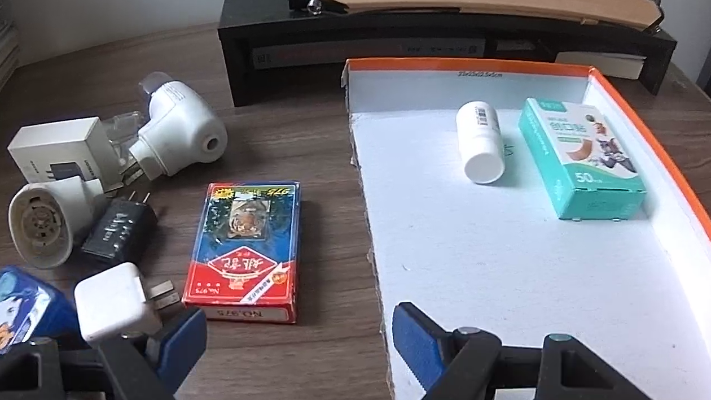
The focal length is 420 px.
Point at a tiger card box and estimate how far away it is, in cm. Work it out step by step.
Position in the image: (241, 275)
Opposite edges: (193, 249), (296, 252)
Apparent size = sqrt((296 - 193)^2 + (252 - 249)^2) = 103 px
True size: about 5.8 cm
Depth = focal length * true size / apparent size = 420 * 5.8 / 103 = 23.7 cm
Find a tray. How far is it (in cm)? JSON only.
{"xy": [652, 290], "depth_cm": 19.8}
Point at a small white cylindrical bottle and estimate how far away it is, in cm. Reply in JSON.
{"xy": [479, 138], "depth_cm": 25.5}
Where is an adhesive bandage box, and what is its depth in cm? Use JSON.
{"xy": [589, 175], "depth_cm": 22.5}
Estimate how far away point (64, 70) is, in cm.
45.2
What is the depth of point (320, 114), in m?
0.336
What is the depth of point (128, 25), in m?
0.488
